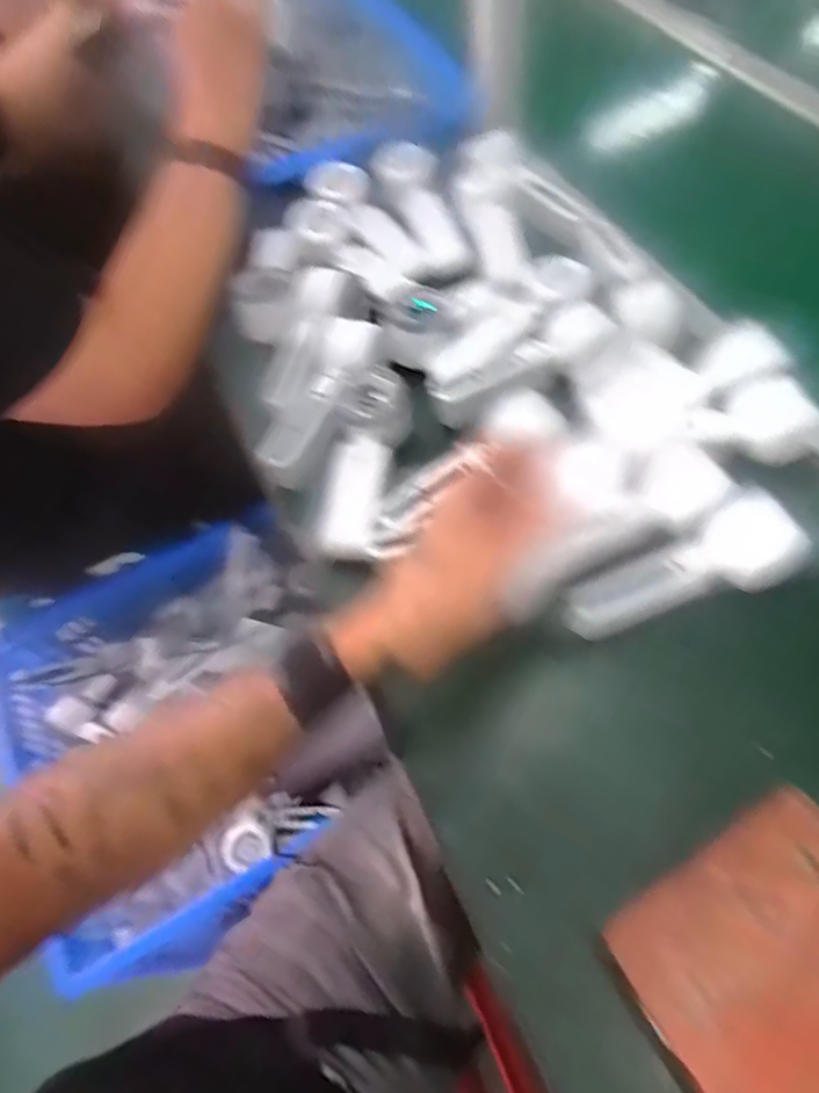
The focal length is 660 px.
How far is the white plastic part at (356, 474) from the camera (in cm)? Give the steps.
Edges: (385, 365), (340, 560)
Actual span ≈ 16.1 cm
Span in pixels = sqrt((385 - 340)^2 + (560 - 365)^2) = 200 px
Distance = focal length * actual span / span in pixels = 660 * 16.1 / 200 = 53.1 cm
